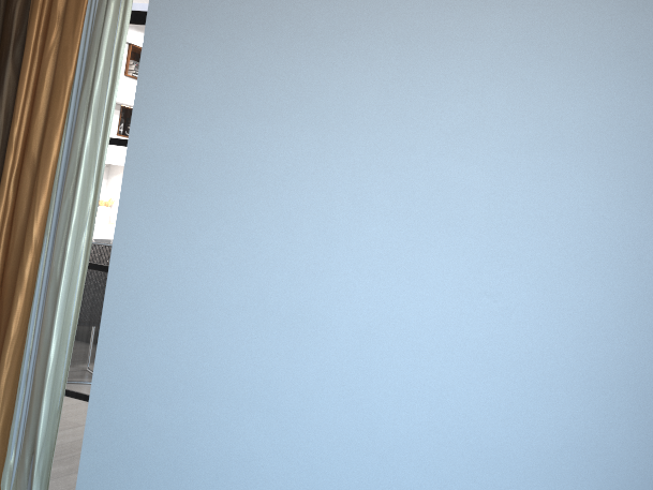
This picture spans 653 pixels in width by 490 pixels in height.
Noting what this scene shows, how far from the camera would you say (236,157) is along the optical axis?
3.37 metres

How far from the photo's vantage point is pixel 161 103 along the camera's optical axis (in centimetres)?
350

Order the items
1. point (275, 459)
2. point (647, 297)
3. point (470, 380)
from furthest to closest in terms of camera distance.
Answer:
1. point (275, 459)
2. point (470, 380)
3. point (647, 297)

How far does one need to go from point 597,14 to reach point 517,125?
0.42 metres

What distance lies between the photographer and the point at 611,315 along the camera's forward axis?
287cm

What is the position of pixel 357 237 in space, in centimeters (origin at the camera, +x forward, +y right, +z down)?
(318, 10, -3)

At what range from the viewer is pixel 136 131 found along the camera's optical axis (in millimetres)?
3535

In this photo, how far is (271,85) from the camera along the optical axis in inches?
131

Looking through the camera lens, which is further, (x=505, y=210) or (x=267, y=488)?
(x=267, y=488)

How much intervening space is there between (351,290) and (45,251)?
123cm

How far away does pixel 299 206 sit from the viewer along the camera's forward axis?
327 cm

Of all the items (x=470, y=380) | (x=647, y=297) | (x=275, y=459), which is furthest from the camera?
(x=275, y=459)

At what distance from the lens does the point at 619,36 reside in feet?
9.43

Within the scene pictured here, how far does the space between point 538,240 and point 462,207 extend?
26 cm

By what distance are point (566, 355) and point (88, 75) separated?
6.51ft

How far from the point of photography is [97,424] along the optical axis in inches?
140

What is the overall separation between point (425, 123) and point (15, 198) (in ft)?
5.33

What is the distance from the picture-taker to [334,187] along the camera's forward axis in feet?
10.6

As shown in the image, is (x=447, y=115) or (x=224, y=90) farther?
(x=224, y=90)

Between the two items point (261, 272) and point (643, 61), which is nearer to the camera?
point (643, 61)

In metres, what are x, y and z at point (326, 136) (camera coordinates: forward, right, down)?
(3.24, 0.00, -0.37)

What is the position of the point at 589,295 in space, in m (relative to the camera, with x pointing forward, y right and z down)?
(2.89, 0.79, 0.15)

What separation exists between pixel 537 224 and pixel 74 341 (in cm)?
197
